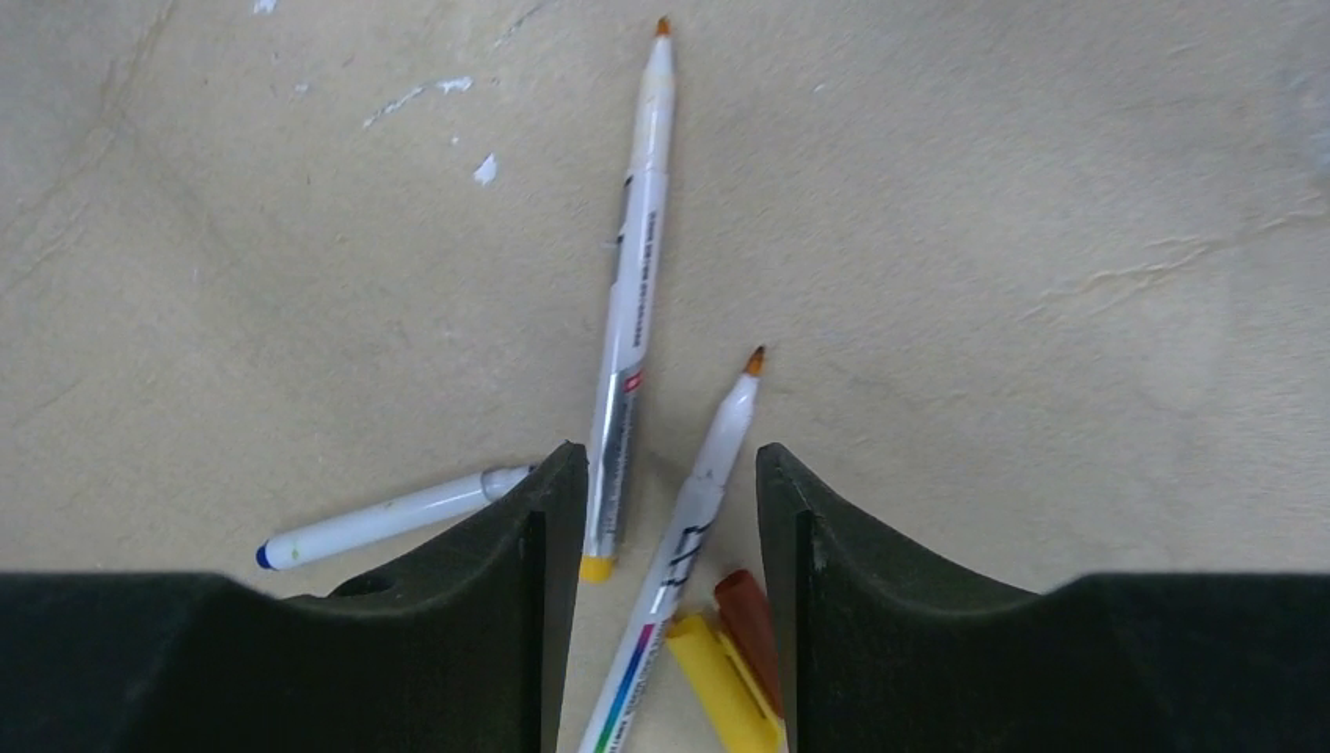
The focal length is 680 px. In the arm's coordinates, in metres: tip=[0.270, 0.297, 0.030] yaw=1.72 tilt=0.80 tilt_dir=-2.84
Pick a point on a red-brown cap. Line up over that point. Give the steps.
Red-brown cap: pixel (741, 600)
Going straight down, the gripper lands at: (683, 441)
Error right in the picture ≈ 0.015 m
Error up in the picture ≈ -0.038 m
Picture right, in the arm's axes = (cos(yaw), sin(yaw)) = (cos(1.72), sin(1.72)) = (-0.149, 0.989)
Picture up, in the arm's axes = (-sin(yaw), cos(yaw)) = (-0.989, -0.149)
Move = error right × picture right + error up × picture up = 0.015 × (-0.149, 0.989) + (-0.038) × (-0.989, -0.149) = (0.035, 0.020) m
Goal = tip + move = (0.270, 0.297) + (0.035, 0.020) = (0.305, 0.317) m
Distance to move = √(0.035² + 0.020²) = 0.040 m
Lined up before the move (within 0.02 m)? 0.040 ≥ 0.02, so no
